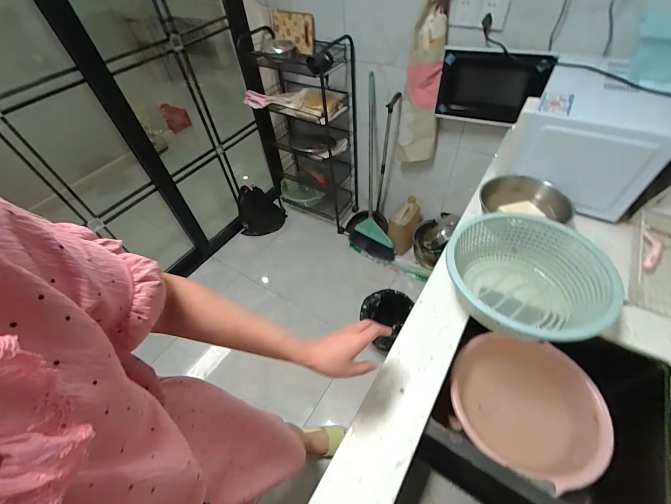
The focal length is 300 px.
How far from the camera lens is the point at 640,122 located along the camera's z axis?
0.681 metres

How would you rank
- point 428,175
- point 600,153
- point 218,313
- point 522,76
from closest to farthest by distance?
1. point 218,313
2. point 600,153
3. point 522,76
4. point 428,175

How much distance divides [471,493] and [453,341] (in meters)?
0.323

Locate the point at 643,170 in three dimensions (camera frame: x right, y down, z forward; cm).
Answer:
(72.5, -19.2, 71.7)

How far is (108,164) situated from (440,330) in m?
2.328

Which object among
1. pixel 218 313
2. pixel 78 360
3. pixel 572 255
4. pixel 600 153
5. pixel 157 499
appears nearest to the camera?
pixel 78 360

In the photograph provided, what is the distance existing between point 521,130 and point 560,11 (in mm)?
456

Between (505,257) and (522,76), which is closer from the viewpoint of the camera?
(505,257)

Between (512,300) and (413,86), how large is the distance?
983 mm

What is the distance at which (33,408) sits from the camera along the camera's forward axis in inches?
7.38

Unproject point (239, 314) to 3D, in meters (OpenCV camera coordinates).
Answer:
(-0.133, 0.086, 0.412)

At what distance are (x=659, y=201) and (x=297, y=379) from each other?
1312 mm

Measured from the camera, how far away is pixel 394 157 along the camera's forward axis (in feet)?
5.158

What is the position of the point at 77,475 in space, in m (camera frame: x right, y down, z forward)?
(-0.174, 0.151, 0.200)

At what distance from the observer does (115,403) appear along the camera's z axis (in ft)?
0.790

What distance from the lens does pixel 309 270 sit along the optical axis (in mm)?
1776

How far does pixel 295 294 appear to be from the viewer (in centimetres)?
168.3

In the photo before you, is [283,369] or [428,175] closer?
[283,369]

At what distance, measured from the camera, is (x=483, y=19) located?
40.42 inches

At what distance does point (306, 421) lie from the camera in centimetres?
122.1

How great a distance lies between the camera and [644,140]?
26.83 inches

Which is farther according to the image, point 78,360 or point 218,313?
point 218,313
